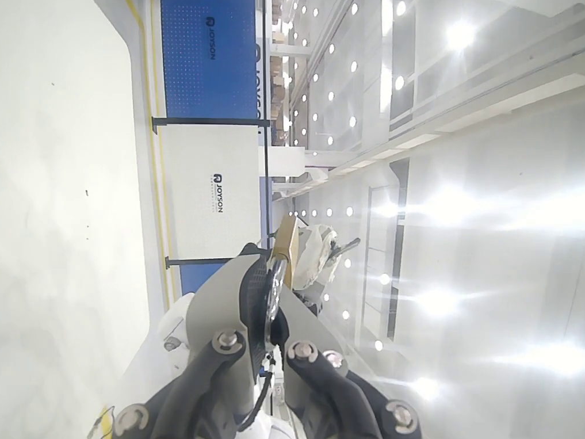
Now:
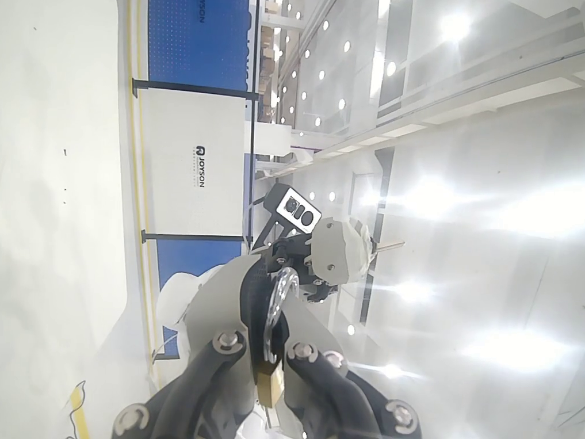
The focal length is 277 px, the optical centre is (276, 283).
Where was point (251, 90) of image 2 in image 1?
[263, 117]
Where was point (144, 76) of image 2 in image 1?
[163, 114]
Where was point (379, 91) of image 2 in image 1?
[389, 106]
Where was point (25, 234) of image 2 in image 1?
[50, 271]
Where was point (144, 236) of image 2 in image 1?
[168, 263]
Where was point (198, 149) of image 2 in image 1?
[215, 177]
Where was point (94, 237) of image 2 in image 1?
[116, 269]
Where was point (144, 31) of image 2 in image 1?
[160, 72]
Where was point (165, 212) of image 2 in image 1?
[186, 238]
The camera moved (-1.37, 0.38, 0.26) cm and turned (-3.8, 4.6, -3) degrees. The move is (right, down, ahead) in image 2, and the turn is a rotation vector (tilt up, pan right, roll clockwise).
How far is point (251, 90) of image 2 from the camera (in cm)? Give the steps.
Match in image 1: (263, 117)
Lens distortion: small
With the camera's turn undone = (263, 117) rotated by (3.8, -4.6, 3) degrees = (249, 89)
Parallax in x = 249 - 251 = -2 px, too small to triangulate
Estimated depth ≈ 269.3 cm
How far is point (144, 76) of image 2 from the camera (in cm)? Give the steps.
Match in image 1: (163, 114)
Lens distortion: too large to triangulate
Estimated depth ≈ 249.2 cm
